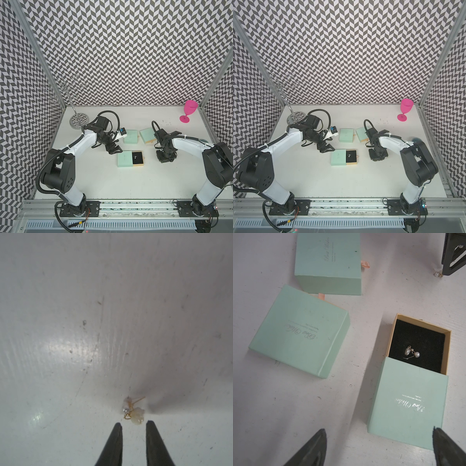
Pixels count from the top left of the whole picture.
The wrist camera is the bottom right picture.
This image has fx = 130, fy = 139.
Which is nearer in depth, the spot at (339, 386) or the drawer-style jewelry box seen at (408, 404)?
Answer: I'd say the drawer-style jewelry box seen at (408, 404).
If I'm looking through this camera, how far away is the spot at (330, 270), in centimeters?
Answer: I'd say 18.9 cm.
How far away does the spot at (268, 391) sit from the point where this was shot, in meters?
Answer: Roughly 0.198 m.
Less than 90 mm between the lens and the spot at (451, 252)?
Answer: Nope
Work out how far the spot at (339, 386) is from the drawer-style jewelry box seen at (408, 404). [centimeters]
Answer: Roughly 9.8 cm in a straight line.
